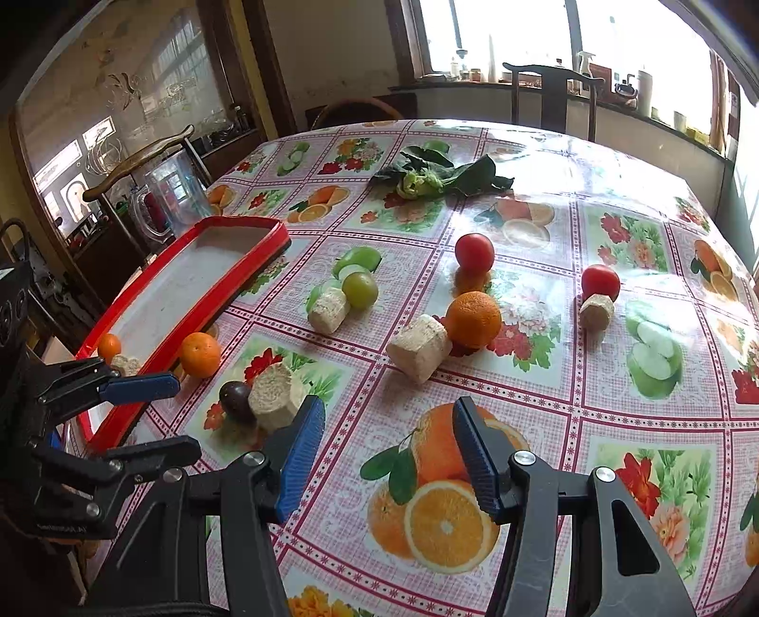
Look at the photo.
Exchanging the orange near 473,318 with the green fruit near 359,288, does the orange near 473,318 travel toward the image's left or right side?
Left.
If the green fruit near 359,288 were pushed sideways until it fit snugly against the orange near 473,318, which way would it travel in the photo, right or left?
Right.
